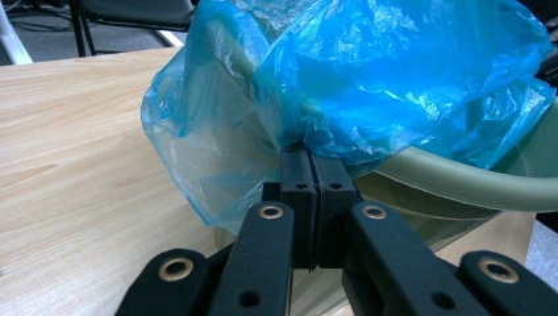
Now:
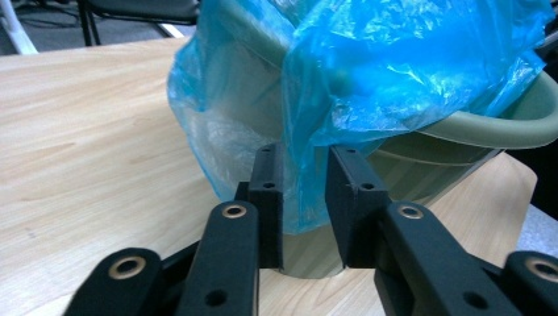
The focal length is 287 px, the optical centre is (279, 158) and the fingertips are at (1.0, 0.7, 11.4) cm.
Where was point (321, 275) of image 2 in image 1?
[320, 313]
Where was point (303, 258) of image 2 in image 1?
[302, 298]
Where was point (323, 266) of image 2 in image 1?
[325, 304]
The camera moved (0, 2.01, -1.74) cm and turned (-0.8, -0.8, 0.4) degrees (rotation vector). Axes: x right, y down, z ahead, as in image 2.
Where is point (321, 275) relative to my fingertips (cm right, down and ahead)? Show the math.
Match in image 1: (320, 313)
Lens distortion: small
Corrected for the turn = (320, 313) rotated by (0.8, 0.8, -0.4) degrees = (325, 308)
Parallax in y = 308 - 275 = 33 px
Pixels from centre = 308 - 158 = 150 px
Depth = (focal length · move down - pixels from centre · move ahead) / parallax = (287 · 2.01 - 150 · (-1.74)) / 33 = (576.87 - (-261)) / 33 = 837.87 / 33 = 25.4 cm
Right of the camera ≈ 3.8 cm
Down from the camera ≈ 10.5 cm
From the fingertips = (right, down, depth) - fingertips = (3.8, 10.5, 25.4) - (1.0, 0.7, 11.4) = (2.8, 9.8, 14.0) cm
Between the fingers? no
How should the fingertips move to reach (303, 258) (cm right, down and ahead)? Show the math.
Match in image 1: (302, 298)
Lens distortion: small
Corrected for the turn = (302, 298) rotated by (0.8, 0.8, -0.4) degrees = (307, 293)
Parallax in y = 293 - 258 = 35 px
Pixels from centre = 293 - 158 = 135 px
Depth = (focal length · move down - pixels from centre · move ahead) / parallax = (287 · 2.01 - 135 · (-1.74)) / 35 = (576.87 - (-234.9)) / 35 = 811.77 / 35 = 23.2 cm
Right of the camera = (x - centre x) · depth / focal length = (303 - 279) · 23.2 / 287 = 1.9 cm
Down from the camera = (y - centre y) · depth / focal length = (258 - 158) · 23.2 / 287 = 8.1 cm
From the fingertips = (right, down, depth) - fingertips = (1.9, 8.1, 23.2) - (1.0, 0.7, 11.4) = (0.9, 7.4, 11.8) cm
Between the fingers? no
